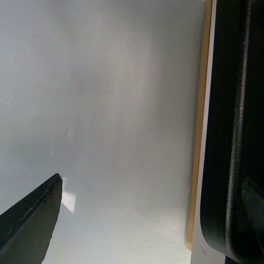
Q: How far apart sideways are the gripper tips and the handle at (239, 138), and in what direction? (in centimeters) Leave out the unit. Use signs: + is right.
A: 3.3
